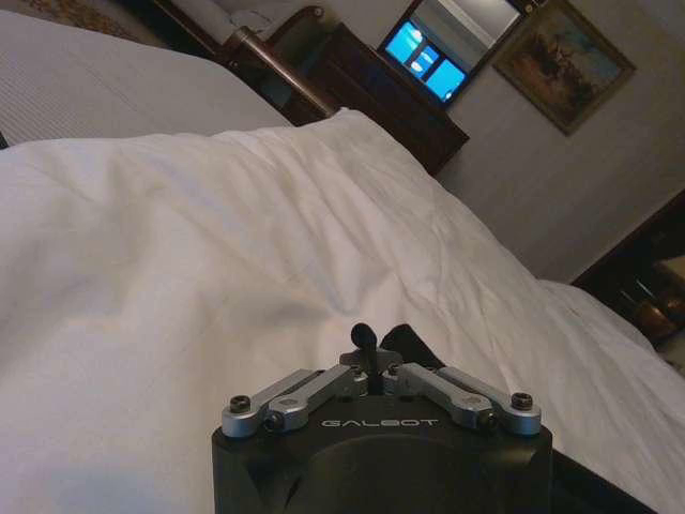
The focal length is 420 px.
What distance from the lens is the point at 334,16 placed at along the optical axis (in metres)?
2.677

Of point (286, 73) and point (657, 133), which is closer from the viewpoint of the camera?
point (286, 73)

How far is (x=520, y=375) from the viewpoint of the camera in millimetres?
498

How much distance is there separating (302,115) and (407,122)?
28.45 inches

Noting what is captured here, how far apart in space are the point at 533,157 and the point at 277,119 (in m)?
2.591

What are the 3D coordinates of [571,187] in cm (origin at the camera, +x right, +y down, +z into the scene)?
(180.5, -61.6, 337.2)

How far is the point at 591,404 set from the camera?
60.0 cm

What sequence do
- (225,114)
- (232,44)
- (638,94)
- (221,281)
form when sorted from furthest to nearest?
(638,94), (232,44), (225,114), (221,281)

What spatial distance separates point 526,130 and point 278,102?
76.68 inches

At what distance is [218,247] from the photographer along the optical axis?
0.251 metres

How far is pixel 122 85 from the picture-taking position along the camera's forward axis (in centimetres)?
76.3

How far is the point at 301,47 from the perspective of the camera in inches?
115.56

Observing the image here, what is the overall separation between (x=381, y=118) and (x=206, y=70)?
182.8cm

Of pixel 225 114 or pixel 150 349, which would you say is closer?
pixel 150 349

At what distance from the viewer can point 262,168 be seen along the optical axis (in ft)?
1.238

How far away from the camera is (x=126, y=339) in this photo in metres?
0.170

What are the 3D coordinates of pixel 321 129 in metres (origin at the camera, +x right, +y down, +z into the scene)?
(-0.047, -0.264, 0.821)

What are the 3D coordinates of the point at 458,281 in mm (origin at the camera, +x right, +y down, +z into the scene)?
(142, 21, 531)

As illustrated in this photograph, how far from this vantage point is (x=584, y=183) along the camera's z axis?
3.349 meters

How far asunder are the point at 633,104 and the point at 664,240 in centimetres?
105.2

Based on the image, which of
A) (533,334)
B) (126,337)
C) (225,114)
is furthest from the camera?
(225,114)

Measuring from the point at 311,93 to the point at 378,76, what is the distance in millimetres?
1453
